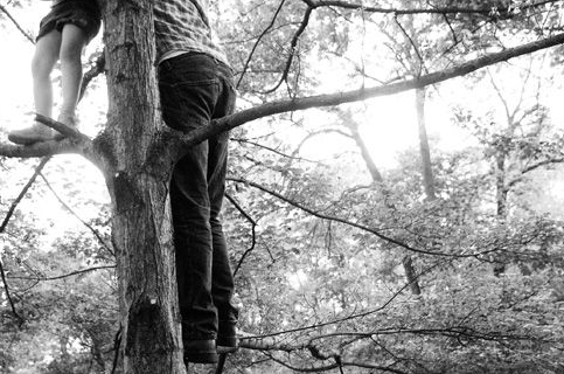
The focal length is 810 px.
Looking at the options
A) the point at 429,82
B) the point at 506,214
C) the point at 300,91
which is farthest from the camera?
the point at 506,214

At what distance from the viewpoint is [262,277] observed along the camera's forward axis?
262 inches

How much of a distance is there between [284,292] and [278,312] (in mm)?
273

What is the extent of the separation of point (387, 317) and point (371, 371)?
1.33 metres

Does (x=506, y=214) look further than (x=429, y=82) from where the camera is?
Yes

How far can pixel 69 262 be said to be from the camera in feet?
24.5

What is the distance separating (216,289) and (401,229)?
285cm

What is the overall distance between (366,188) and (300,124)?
0.96 metres

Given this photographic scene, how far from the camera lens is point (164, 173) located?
8.36ft

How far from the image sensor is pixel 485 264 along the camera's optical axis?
20.1 ft

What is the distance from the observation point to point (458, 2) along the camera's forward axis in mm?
4346

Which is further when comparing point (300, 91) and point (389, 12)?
point (300, 91)

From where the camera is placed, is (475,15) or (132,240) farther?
(475,15)

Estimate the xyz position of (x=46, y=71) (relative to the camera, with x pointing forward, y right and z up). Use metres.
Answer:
(3.02, -0.86, 0.42)

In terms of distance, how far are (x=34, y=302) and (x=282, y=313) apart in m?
2.46

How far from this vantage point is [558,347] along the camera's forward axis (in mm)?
6140

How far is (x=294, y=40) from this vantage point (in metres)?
3.12

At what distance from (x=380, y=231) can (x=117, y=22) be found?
326 cm

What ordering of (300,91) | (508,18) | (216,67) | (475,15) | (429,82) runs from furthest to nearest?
(300,91)
(475,15)
(508,18)
(216,67)
(429,82)

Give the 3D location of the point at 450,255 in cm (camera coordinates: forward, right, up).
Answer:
(517, 108, -44)

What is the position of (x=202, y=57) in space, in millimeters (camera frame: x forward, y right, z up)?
(2934, -282, 456)

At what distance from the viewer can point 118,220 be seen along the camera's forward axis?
2491 mm

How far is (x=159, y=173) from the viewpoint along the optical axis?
99.9 inches
